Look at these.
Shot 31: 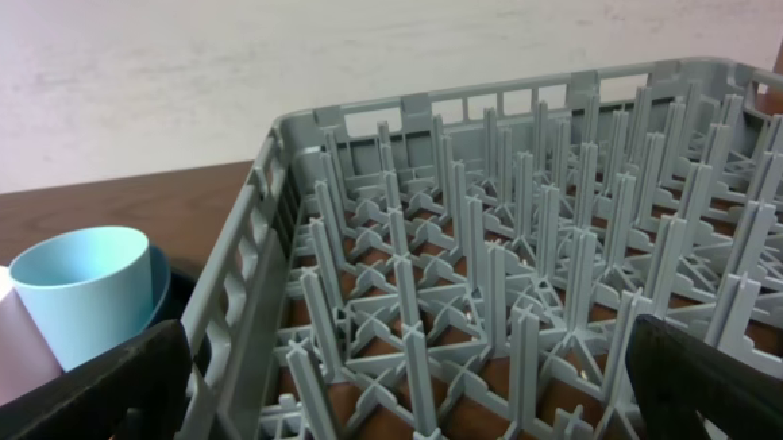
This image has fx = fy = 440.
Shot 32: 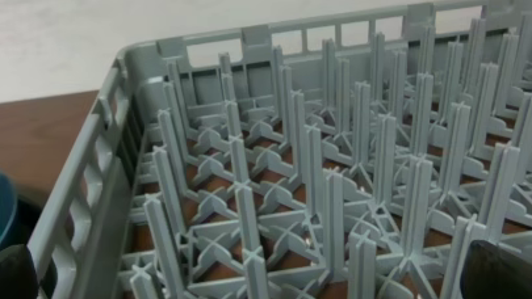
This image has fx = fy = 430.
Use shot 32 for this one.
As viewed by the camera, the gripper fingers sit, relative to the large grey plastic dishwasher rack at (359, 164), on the left.
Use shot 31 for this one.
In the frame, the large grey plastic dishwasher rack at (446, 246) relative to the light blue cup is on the right.
